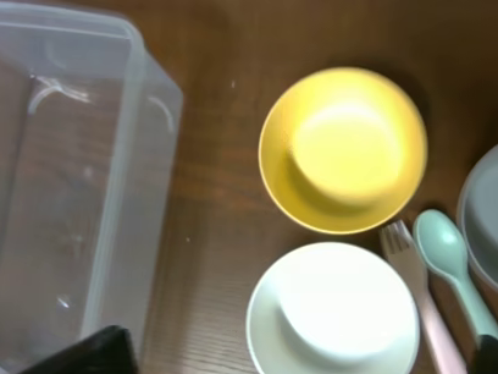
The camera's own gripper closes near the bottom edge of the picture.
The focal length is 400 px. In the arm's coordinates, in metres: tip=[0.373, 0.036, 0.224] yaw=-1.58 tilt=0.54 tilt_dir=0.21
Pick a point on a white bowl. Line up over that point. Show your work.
White bowl: pixel (333, 342)
Spot straight below the gripper: (334, 288)
Gap right in the image ≈ -0.001 m
Gap up in the image ≈ -0.044 m
Image right, in the arm's axes = (cos(yaw), sin(yaw)) = (cos(-1.58), sin(-1.58)) = (-0.009, -1.000)
Image up, in the arm's axes = (-sin(yaw), cos(yaw)) = (1.000, -0.009)
Move = gap right * image right + gap up * image up = -0.001 * (-0.009, -1.000) + (-0.044) * (1.000, -0.009) = (-0.044, 0.001) m
New position = tip + move = (0.373, 0.036) + (-0.044, 0.001) = (0.329, 0.037) m
Distance to move = sqrt((-0.044)^2 + 0.001^2) = 0.044 m
Lined up before the move (within 0.02 m)? 0.044 >= 0.02, so no
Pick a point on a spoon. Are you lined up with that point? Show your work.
Spoon: pixel (442, 249)
Spot straight below the gripper: (334, 288)
Gap right in the image ≈ 0.085 m
Gap up in the image ≈ 0.031 m
Image right, in the arm's axes = (cos(yaw), sin(yaw)) = (cos(-1.58), sin(-1.58)) = (-0.009, -1.000)
Image up, in the arm's axes = (-sin(yaw), cos(yaw)) = (1.000, -0.009)
Move = gap right * image right + gap up * image up = 0.085 * (-0.009, -1.000) + 0.031 * (1.000, -0.009) = (0.030, -0.085) m
New position = tip + move = (0.373, 0.036) + (0.030, -0.085) = (0.403, -0.049) m
Distance to move = sqrt(0.030^2 + (-0.085)^2) = 0.090 m
Lined up (within 0.02 m)? 0.090 >= 0.02, so no
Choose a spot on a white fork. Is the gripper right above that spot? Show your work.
White fork: pixel (399, 248)
Spot straight below the gripper: (334, 288)
Gap right in the image ≈ 0.053 m
Gap up in the image ≈ 0.031 m
Image right, in the arm's axes = (cos(yaw), sin(yaw)) = (cos(-1.58), sin(-1.58)) = (-0.009, -1.000)
Image up, in the arm's axes = (-sin(yaw), cos(yaw)) = (1.000, -0.009)
Move = gap right * image right + gap up * image up = 0.053 * (-0.009, -1.000) + 0.031 * (1.000, -0.009) = (0.031, -0.053) m
New position = tip + move = (0.373, 0.036) + (0.031, -0.053) = (0.404, -0.017) m
Distance to move = sqrt(0.031^2 + (-0.053)^2) = 0.061 m
Lined up (within 0.02 m)? 0.061 >= 0.02, so no
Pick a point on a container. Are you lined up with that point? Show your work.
Container: pixel (46, 98)
Spot straight below the gripper: (334, 288)
Gap right in the image ≈ -0.267 m
Gap up in the image ≈ 0.172 m
Image right, in the arm's axes = (cos(yaw), sin(yaw)) = (cos(-1.58), sin(-1.58)) = (-0.009, -1.000)
Image up, in the arm's axes = (-sin(yaw), cos(yaw)) = (1.000, -0.009)
Move = gap right * image right + gap up * image up = -0.267 * (-0.009, -1.000) + 0.172 * (1.000, -0.009) = (0.174, 0.265) m
New position = tip + move = (0.373, 0.036) + (0.174, 0.265) = (0.547, 0.301) m
Distance to move = sqrt(0.174^2 + 0.265^2) = 0.317 m
Lined up (within 0.02 m)? 0.317 >= 0.02, so no
